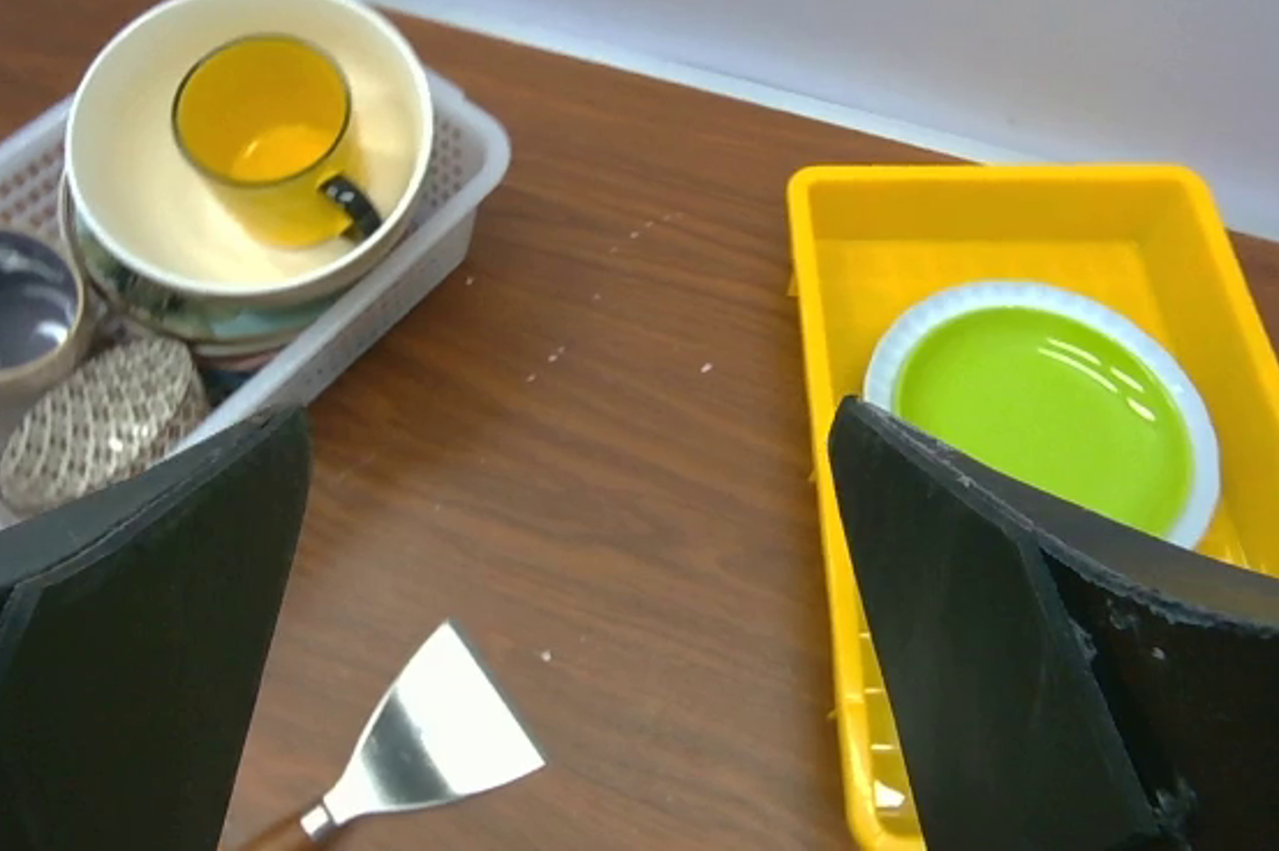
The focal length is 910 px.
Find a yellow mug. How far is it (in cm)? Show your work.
Pixel: (262, 109)
Opposite edges: (243, 37), (295, 246)
Size in pixels = √((295 − 243)² + (246 − 37)²) = 215 px
True size ≈ 11.2 cm
Depth = focal length × true size ÷ size in pixels = 910 × 11.2 ÷ 215 = 47.4 cm
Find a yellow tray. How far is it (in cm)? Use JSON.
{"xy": [1129, 237], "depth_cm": 58.0}
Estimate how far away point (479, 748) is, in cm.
45.8
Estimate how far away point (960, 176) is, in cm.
55.3
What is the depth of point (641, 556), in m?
0.506
